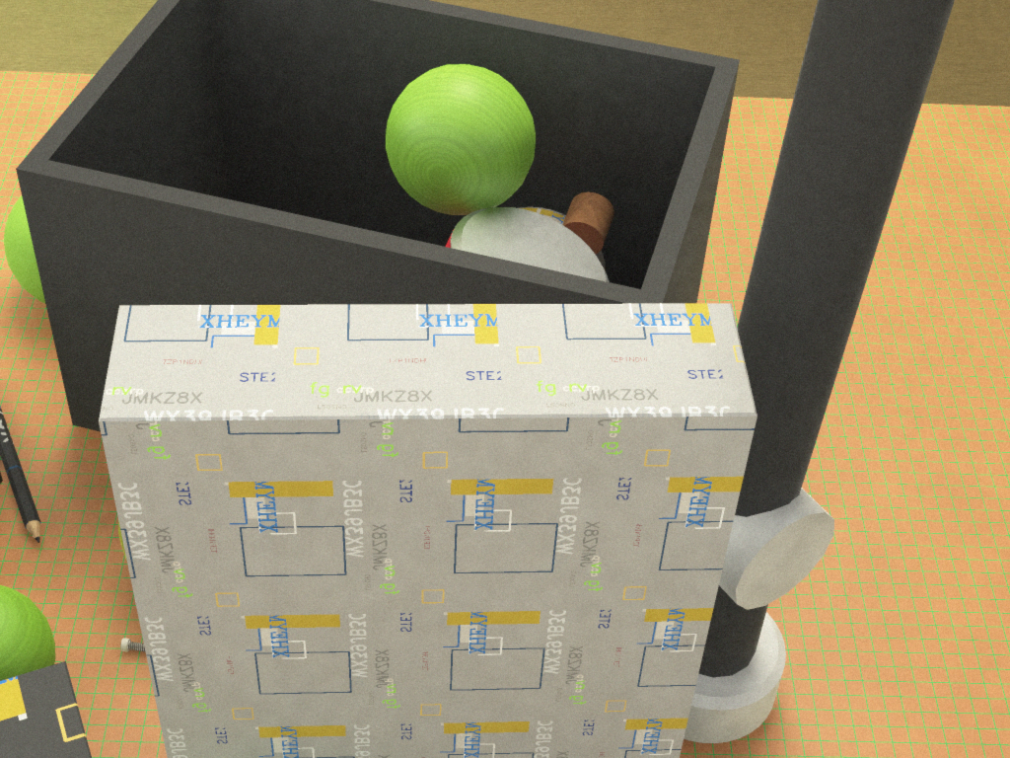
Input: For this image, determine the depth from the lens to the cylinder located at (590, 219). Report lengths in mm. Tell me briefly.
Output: Close to 823 mm.
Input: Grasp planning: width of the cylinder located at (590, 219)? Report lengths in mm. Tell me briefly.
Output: About 24 mm, judging by the image.
